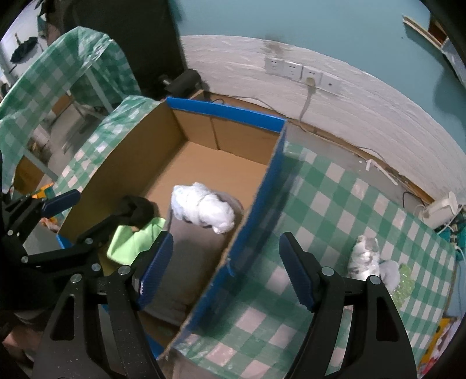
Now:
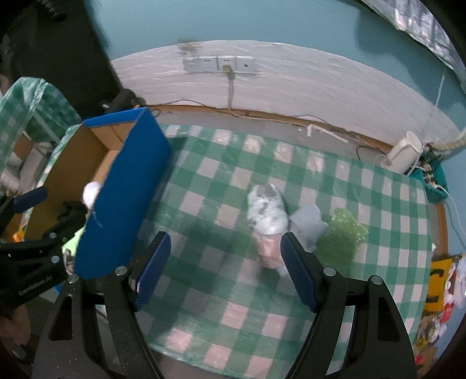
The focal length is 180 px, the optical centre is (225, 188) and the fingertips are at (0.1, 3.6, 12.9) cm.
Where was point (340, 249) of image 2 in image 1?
[397, 298]
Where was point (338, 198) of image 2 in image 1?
[404, 254]
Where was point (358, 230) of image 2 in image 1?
[410, 285]
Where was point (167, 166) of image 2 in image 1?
[274, 188]
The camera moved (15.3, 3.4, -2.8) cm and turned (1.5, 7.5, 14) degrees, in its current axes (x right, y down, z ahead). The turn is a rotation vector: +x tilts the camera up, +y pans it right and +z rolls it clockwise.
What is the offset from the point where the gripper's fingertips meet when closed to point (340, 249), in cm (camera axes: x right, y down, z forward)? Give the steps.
In image 1: (397, 298)
Lens distortion: too large to triangulate
Depth by eye ≈ 23.4 cm
Right of the camera ≈ 18.3 cm
Down from the camera ≈ 9.6 cm
From the fingertips = (right, down, depth) - fingertips = (18.3, 9.6, 23.4) - (0.1, 3.6, 12.9) = (18.2, 6.0, 10.5) cm
If I closed now, would that point be between the fingertips? no
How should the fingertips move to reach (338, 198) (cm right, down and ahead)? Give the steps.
In image 1: (404, 254)
Lens distortion: too large to triangulate
Depth by eye ≈ 27.3 cm
Right of the camera ≈ 19.9 cm
Down from the camera ≈ 1.6 cm
From the fingertips = (right, down, depth) - fingertips = (19.9, 1.6, 27.3) - (0.1, 3.6, 12.9) = (19.8, -2.0, 14.4) cm
If I closed now, would that point be between the fingertips? no
